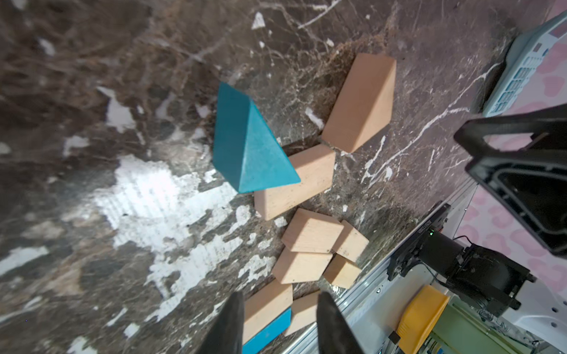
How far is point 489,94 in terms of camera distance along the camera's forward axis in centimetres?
38.5

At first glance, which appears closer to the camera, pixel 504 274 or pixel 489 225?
pixel 504 274

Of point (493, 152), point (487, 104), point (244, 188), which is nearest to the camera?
point (244, 188)

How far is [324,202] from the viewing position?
0.719 feet

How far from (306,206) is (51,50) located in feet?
0.555

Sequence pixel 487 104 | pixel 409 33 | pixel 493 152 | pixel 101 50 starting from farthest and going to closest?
pixel 487 104 → pixel 409 33 → pixel 493 152 → pixel 101 50

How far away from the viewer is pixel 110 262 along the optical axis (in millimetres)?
120

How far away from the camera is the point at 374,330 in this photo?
0.613 m

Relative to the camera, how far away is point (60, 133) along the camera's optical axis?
86mm

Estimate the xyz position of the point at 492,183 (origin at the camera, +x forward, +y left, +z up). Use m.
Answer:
(0.149, -0.125, -0.004)

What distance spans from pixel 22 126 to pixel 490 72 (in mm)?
474

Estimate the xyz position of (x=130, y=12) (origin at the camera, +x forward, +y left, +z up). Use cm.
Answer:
(8.3, 5.3, 5.4)

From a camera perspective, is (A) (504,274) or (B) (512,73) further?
(A) (504,274)

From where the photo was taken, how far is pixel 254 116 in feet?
0.320

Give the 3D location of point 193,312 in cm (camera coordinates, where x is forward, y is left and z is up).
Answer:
(17.5, 6.3, -8.9)

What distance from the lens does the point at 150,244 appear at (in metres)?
0.129

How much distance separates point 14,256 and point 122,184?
4.4 cm

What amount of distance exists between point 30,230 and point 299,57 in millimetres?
140

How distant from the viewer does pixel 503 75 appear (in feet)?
1.172

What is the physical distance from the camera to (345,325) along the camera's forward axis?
0.078 meters

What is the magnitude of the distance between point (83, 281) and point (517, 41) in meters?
0.528

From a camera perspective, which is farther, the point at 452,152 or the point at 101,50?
the point at 452,152

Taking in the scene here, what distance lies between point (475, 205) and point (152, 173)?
85.5 cm
